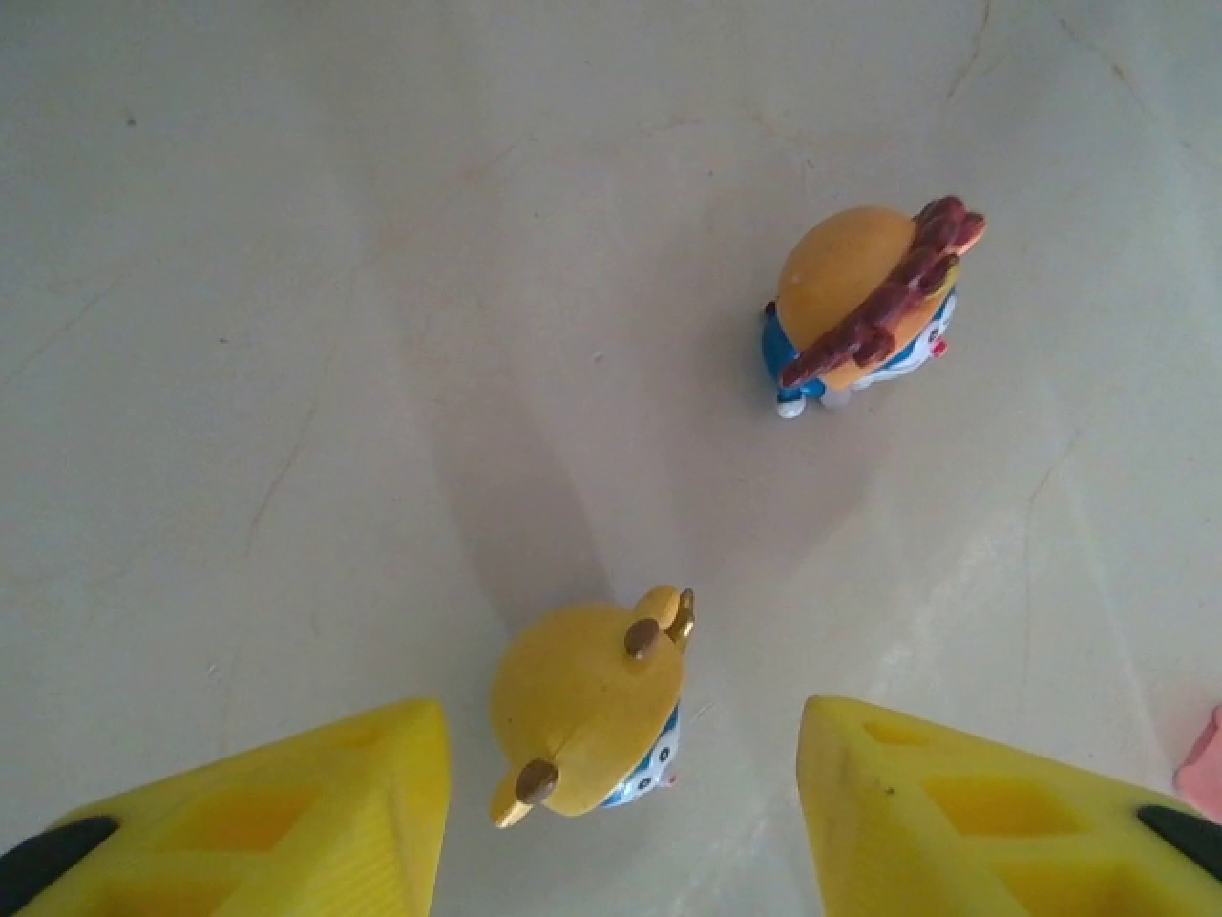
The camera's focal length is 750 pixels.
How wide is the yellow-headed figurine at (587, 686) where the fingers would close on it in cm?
approx. 2.7 cm

